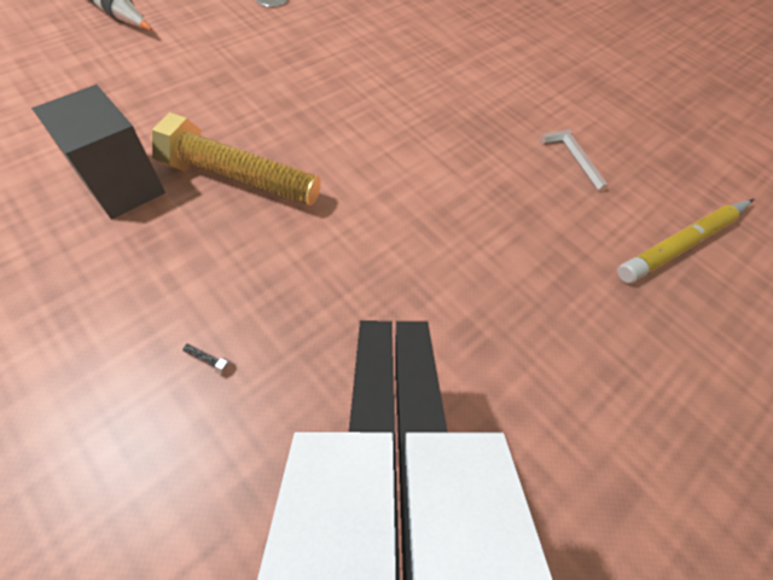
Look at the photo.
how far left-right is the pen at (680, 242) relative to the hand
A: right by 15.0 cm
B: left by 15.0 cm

A

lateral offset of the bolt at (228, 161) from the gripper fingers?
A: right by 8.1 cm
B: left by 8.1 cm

B

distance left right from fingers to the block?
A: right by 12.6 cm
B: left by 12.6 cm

B

